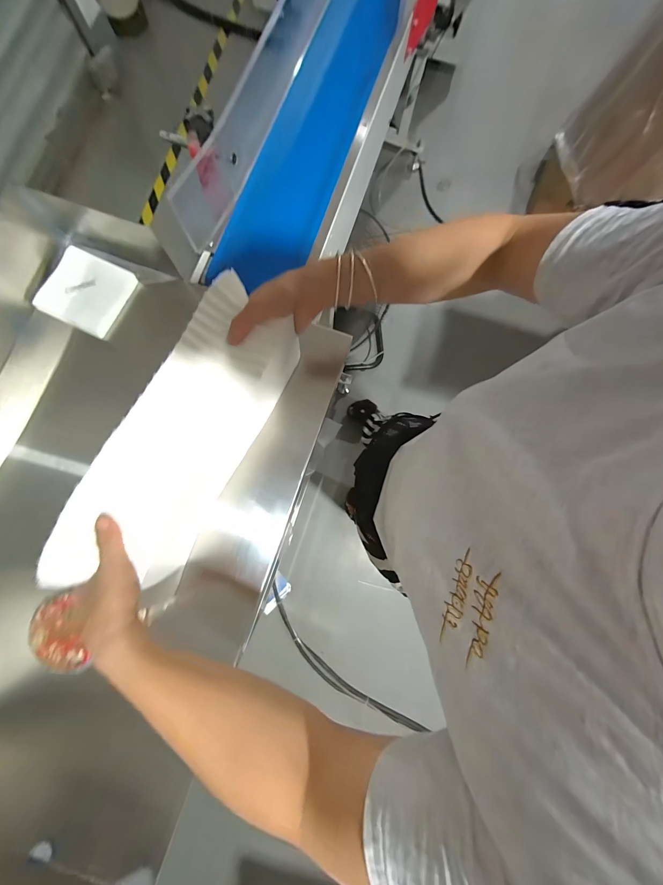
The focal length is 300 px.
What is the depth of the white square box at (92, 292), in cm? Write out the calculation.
Endpoints: (50, 274), (125, 310)
Physical span ≈ 13.3 cm
Span in the image = √((125 − 50)² + (310 − 274)²) = 83 px
Distance = focal length × physical span ÷ span in the image = 300 × 13.3 ÷ 83 = 48.1 cm
